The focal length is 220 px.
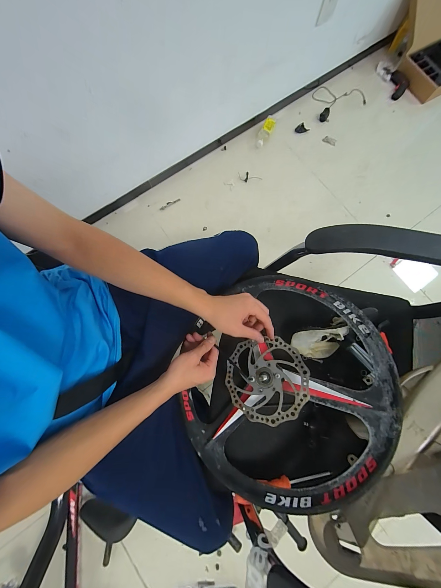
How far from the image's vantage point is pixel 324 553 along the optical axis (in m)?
0.349

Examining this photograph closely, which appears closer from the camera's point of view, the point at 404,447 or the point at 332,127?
the point at 404,447

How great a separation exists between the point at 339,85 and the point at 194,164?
0.929 metres

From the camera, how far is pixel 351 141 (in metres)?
1.161

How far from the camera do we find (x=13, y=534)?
813 millimetres

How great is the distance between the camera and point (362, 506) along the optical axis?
1.109 ft

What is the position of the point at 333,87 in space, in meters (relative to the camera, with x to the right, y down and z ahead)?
(0.622, -1.135, 1.185)

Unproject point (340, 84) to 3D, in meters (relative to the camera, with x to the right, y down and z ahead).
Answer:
(0.655, -1.148, 1.182)

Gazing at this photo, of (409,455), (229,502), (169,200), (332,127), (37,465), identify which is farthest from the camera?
(332,127)

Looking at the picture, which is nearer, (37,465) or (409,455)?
(37,465)

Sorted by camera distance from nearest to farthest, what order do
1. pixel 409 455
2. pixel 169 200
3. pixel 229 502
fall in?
pixel 409 455
pixel 229 502
pixel 169 200

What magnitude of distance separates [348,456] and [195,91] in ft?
3.532

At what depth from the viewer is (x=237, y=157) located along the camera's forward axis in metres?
1.128

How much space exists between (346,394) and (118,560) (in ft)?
3.655

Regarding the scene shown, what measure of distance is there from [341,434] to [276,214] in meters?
0.869

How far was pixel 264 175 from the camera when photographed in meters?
1.107

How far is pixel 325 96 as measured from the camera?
1176 millimetres

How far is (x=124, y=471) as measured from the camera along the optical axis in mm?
427

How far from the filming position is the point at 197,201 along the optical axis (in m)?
1.041

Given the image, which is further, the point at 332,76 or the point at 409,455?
the point at 332,76

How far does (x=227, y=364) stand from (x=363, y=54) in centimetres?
184.1

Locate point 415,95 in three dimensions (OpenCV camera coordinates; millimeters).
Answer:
(1062, -1080, 1172)

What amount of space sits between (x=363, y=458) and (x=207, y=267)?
0.423 m
